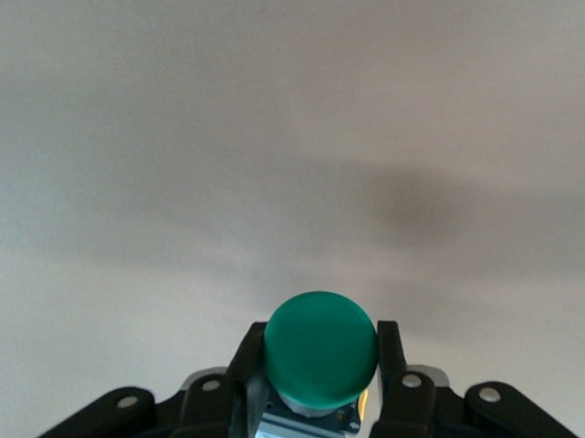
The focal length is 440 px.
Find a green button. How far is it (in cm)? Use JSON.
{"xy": [319, 334], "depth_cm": 13.6}
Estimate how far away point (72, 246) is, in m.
0.25
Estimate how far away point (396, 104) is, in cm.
15.5
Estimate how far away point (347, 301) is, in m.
0.15
